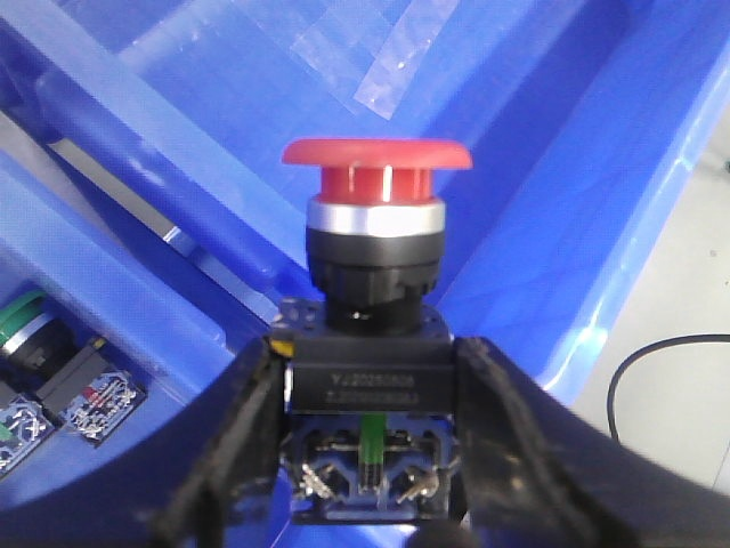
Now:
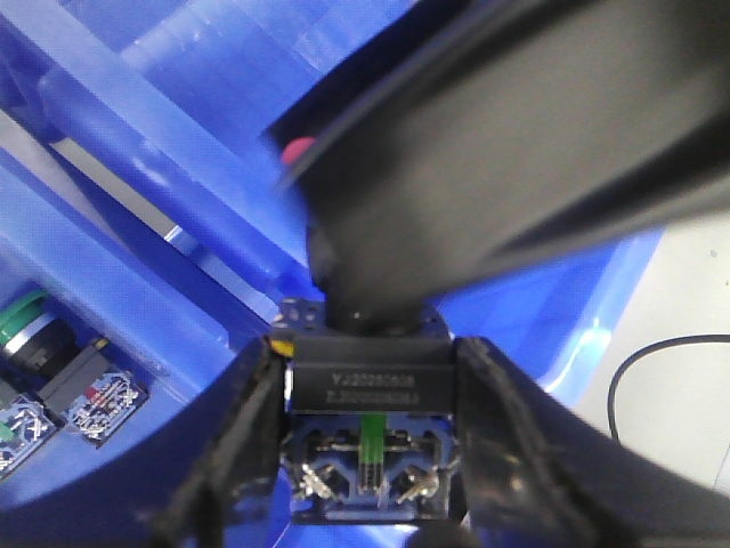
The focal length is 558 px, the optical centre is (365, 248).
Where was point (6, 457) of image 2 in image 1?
[4, 456]
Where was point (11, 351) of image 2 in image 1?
[10, 350]
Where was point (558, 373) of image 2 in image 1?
[555, 372]
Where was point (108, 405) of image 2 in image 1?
[106, 405]
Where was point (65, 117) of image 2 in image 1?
[63, 117]
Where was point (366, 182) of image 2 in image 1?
moved
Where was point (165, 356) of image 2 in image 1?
[163, 356]
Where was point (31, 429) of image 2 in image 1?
[29, 429]
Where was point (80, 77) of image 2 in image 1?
[78, 77]
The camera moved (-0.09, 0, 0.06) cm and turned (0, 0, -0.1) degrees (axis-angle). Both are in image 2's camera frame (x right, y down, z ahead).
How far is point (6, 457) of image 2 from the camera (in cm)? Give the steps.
In image 1: (4, 456)
Lens distortion: small
Without the rotation = (4, 456) rotated by (0, 0, 0.1) degrees = (4, 455)
Disparity in x = 4 − 6 = -2 px, too small to triangulate
Depth ≈ 25.6 cm
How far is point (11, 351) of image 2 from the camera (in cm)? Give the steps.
In image 1: (10, 350)
Lens distortion: small
Without the rotation = (10, 350) rotated by (0, 0, 0.1) degrees = (10, 349)
Disparity in y = 349 − 351 = -2 px, too small to triangulate
Depth ≈ 26.2 cm
